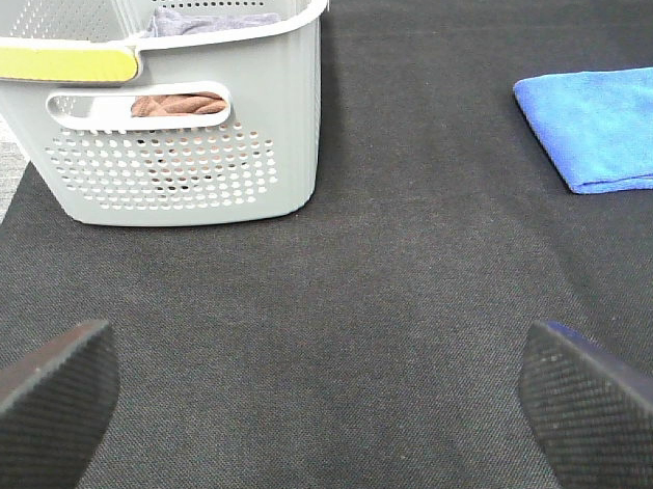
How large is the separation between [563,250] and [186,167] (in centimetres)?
31.1

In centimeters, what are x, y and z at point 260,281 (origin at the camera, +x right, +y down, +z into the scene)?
(-5.4, 3.0, 41.5)

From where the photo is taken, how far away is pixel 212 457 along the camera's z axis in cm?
33.5

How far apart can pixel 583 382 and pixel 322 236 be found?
0.351 meters

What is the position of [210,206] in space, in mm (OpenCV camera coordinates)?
(-97, -32, 426)

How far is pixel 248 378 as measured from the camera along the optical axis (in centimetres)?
36.7

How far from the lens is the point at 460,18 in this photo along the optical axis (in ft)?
2.150

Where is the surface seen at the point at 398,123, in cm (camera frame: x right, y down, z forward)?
(7.5, -12.7, 53.2)

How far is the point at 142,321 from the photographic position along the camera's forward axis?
0.397m

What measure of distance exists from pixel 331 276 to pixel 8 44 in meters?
0.266

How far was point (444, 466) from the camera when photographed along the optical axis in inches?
12.99

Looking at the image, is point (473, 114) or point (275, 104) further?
point (473, 114)

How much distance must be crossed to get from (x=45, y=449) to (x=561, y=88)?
55.7 centimetres

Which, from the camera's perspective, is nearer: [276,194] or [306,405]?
[306,405]

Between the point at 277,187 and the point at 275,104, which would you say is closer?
the point at 275,104

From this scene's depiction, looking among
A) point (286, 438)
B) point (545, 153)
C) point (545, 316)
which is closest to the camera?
point (286, 438)

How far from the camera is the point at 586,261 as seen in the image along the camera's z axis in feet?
1.383

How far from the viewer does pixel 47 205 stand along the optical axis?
18.61 inches

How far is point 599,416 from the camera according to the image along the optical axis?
92 millimetres

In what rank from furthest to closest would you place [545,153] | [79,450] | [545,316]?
[545,153]
[545,316]
[79,450]

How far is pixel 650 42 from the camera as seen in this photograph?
1.993ft

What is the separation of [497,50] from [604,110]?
159 mm

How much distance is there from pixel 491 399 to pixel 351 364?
0.097m
